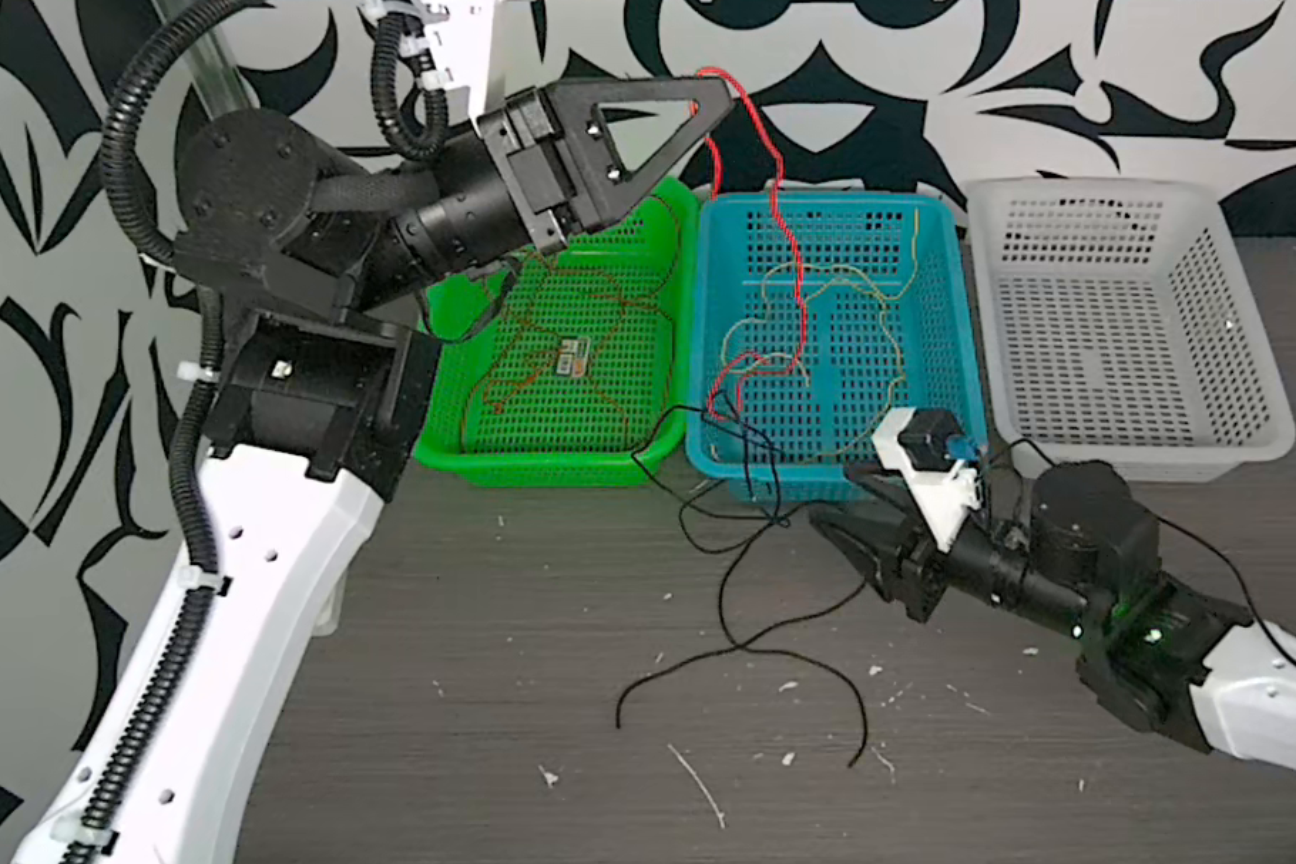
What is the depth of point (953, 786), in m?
0.86
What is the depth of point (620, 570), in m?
0.98
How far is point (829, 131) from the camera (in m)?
1.17
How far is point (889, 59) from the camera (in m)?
1.11
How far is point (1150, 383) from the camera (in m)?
1.11
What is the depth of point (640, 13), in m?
1.06
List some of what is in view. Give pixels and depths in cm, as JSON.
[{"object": "white plastic basket", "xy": [1125, 326], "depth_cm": 116.3}]
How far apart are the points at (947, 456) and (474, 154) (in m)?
0.33
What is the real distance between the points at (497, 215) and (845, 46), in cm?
69.5
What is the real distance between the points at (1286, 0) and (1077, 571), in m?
0.72
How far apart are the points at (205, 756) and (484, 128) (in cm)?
26.8
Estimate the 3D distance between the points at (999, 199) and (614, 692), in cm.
64.4
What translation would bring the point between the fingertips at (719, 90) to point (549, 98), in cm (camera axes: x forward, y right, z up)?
-2.5, -7.3, -1.0
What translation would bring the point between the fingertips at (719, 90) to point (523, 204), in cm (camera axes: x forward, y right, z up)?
-4.1, -8.1, -5.8
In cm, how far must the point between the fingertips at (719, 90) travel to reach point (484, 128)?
11.1
